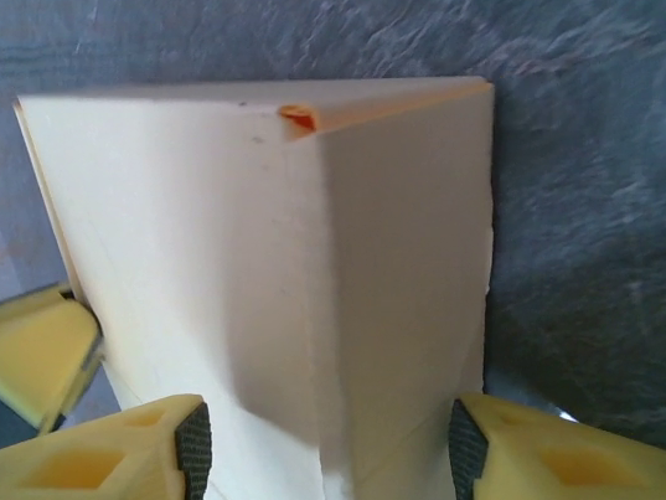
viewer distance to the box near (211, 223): 7.9 centimetres
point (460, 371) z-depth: 9.4 centimetres
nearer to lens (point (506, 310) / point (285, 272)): point (285, 272)
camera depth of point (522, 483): 6.2 centimetres
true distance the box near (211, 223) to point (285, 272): 2.0 centimetres
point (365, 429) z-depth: 7.5 centimetres
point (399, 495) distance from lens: 8.7 centimetres
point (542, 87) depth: 7.5 centimetres
